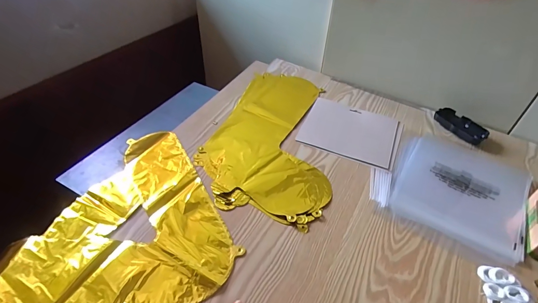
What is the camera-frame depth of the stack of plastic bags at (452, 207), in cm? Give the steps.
Edge pixels: (393, 170), (525, 228)
Actual size parallel to the image plane ≈ 26.3 cm
Size in pixels = sqrt((525 - 393)^2 + (228 - 170)^2) = 144 px
Focal length ≈ 310 px
Distance = focal length * actual size / size in pixels = 310 * 26.3 / 144 = 56.6 cm
